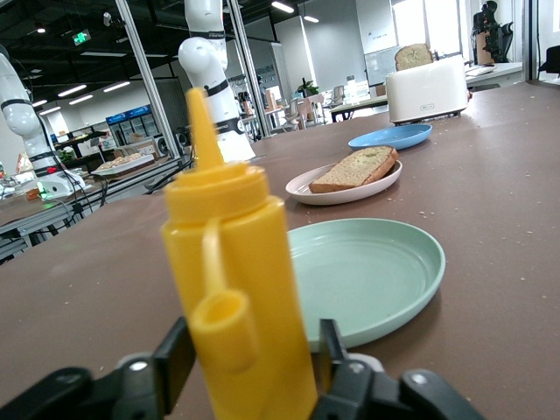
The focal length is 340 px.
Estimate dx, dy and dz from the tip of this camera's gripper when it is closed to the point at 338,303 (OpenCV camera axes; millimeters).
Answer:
(57, 16, 115)

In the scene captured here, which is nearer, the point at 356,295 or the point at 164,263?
the point at 356,295

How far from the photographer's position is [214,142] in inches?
4.71

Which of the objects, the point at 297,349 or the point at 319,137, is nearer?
the point at 297,349

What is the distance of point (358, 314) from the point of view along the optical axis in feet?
0.85

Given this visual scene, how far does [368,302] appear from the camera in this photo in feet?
0.89

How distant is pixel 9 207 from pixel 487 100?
213.4cm

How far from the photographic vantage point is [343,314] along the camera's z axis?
26.3cm

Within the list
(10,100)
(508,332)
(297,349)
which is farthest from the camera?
(10,100)

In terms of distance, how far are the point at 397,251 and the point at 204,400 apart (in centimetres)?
20.9

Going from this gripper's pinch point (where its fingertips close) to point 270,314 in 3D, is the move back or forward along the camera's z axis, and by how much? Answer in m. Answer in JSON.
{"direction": "back", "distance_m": 0.041}

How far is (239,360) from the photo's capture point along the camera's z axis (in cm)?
11.2

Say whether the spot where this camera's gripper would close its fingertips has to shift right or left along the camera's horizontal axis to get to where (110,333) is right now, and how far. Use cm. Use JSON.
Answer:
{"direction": "left", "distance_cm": 15.7}

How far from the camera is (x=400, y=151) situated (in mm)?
753

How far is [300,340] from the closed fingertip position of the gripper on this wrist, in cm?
3.4

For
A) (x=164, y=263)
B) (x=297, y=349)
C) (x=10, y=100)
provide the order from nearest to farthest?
(x=297, y=349), (x=164, y=263), (x=10, y=100)

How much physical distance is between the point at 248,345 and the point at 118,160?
7.084ft

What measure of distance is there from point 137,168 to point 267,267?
80.03 inches

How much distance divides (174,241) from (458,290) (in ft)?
0.77

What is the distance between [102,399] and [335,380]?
0.238 feet

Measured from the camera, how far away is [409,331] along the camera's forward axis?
0.23m

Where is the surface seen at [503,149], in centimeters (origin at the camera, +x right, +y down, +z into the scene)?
(38.4, -10.9, 58.3)

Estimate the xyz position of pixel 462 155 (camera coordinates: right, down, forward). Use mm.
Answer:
(323, -101, 604)

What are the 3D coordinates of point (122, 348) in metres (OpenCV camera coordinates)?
(-0.142, 0.122, 0.300)

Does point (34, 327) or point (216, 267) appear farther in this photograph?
point (34, 327)

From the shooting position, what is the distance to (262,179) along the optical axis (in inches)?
4.78

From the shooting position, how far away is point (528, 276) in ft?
0.85
